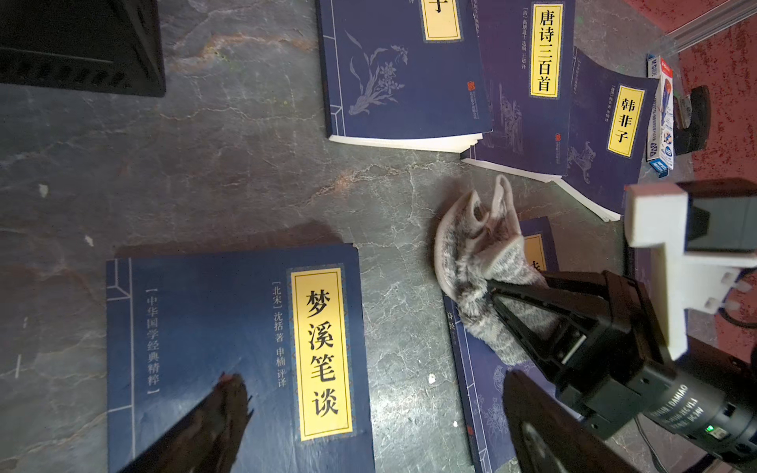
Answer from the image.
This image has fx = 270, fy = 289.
[request] Using clock directions with 12 straight ahead, is the book located at (x=256, y=314) nearer 9 o'clock or 3 o'clock for someone in front of the camera facing it?
[reply] 3 o'clock.
[request] After mirroring the image left-to-right, on which side of the gripper, left or right, would the book located at (x=256, y=314) sit?
[reply] Right.
